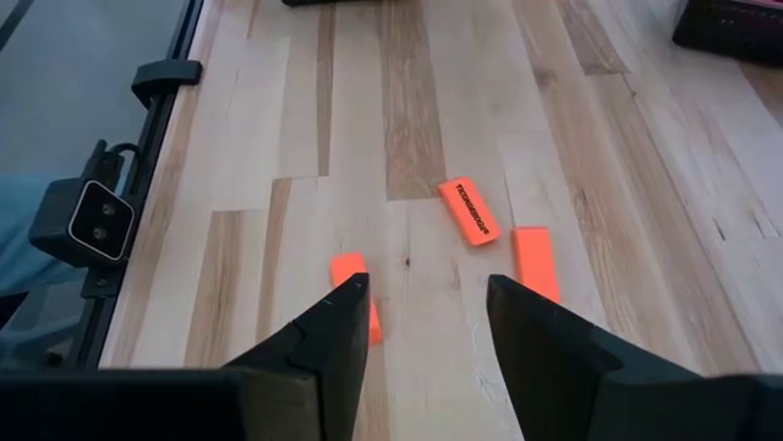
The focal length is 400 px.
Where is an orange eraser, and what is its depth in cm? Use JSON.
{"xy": [471, 213], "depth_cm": 27.2}
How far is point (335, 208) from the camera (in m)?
0.292
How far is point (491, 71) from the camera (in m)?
0.352
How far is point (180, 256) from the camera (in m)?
0.278
